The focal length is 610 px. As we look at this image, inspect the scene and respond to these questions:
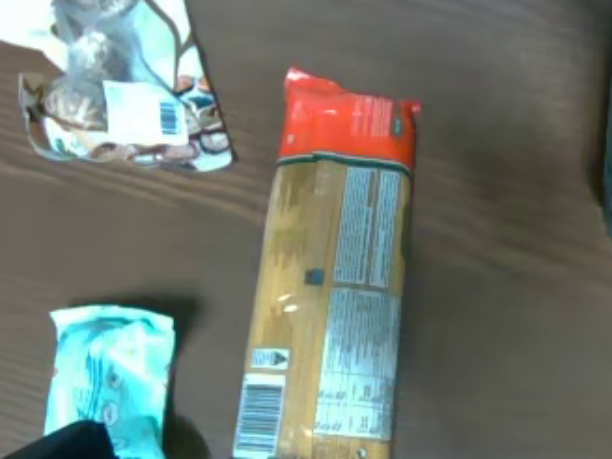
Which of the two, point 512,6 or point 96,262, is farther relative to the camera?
point 512,6

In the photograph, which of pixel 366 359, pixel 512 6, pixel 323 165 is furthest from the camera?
pixel 512 6

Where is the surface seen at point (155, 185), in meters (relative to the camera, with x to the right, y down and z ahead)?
(-0.097, -0.029, 0.424)

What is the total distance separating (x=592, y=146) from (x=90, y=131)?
329mm

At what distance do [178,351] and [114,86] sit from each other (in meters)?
0.171

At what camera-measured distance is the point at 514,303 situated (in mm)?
364

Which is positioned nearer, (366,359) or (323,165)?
(366,359)

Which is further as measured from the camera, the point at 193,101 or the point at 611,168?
the point at 193,101

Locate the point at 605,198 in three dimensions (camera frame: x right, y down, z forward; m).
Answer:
(0.192, -0.020, 0.364)

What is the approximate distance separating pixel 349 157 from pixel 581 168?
6.34 inches

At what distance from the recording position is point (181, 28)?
461 millimetres

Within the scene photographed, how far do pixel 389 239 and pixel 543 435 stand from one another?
14.6cm

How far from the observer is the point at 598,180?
388 millimetres

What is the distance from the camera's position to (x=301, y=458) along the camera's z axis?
31.4cm

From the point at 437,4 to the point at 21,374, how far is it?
0.379 meters

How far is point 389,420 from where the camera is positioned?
12.79 inches

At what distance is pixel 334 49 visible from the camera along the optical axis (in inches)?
17.80

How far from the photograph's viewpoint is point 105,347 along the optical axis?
13.32 inches

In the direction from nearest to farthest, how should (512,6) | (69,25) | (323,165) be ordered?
(323,165), (69,25), (512,6)

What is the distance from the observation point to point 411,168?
38.5cm

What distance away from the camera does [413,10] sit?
0.459 metres

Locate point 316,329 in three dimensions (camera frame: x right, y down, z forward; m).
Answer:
(0.007, 0.056, 0.341)

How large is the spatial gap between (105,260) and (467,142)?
0.819 feet
